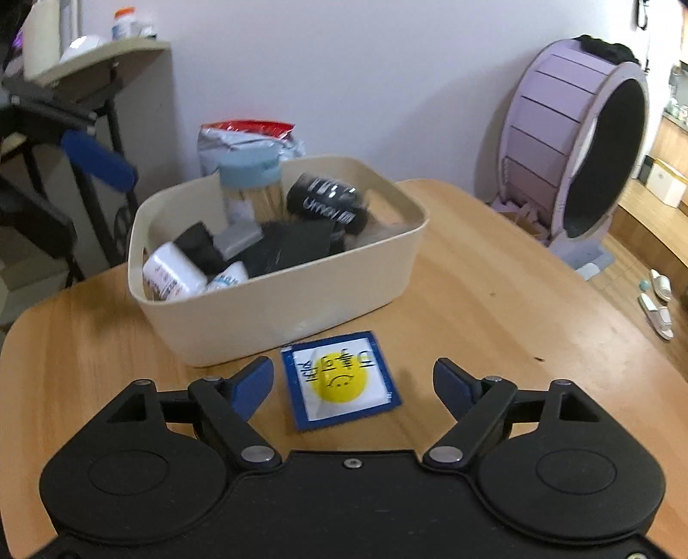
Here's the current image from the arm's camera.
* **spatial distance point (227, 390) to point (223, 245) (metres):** 0.117
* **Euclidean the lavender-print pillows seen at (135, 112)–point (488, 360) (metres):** not visible
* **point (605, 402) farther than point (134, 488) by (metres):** 0.126
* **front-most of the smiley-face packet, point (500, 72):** smiley-face packet
